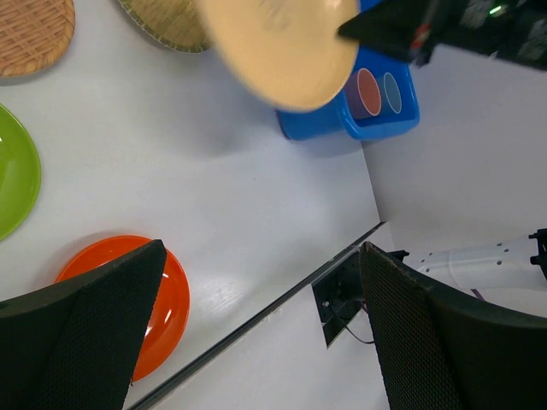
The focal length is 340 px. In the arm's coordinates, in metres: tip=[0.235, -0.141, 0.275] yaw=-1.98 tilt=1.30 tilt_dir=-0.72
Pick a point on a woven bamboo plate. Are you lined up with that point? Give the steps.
Woven bamboo plate: pixel (37, 27)
Where the gripper would land if lowered vertically: (65, 273)
Error right in the picture ~ -0.068 m
Error up in the picture ~ 0.228 m
Picture right, in the arm's axes = (cos(yaw), sin(yaw)) = (cos(-1.98), sin(-1.98)) = (-0.398, -0.917)
Picture up, in the arm's axes = (-sin(yaw), cos(yaw)) = (0.917, -0.398)
Move = error right * picture right + error up * picture up = -0.068 * (-0.398, -0.917) + 0.228 * (0.917, -0.398) = (0.236, -0.028) m
New position = tip + move = (0.235, -0.141) + (0.236, -0.028) = (0.471, -0.169) m
Length of the move = sqrt(0.236**2 + (-0.028)**2) = 0.238 m
Lined up (within 0.02 m)? 0.238 >= 0.02, so no
